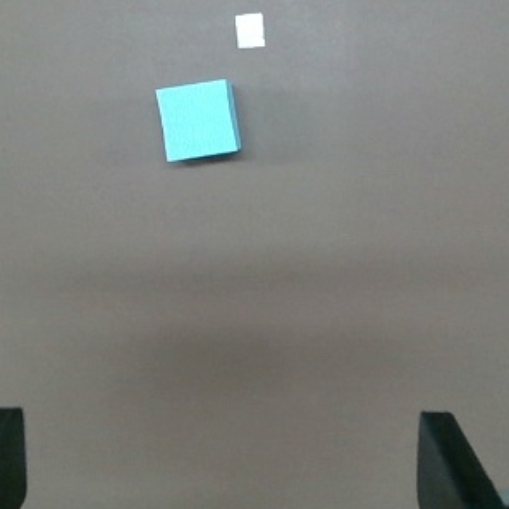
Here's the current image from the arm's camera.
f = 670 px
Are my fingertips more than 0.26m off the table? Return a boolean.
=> True.
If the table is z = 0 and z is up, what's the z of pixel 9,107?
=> Roughly 0.000m.
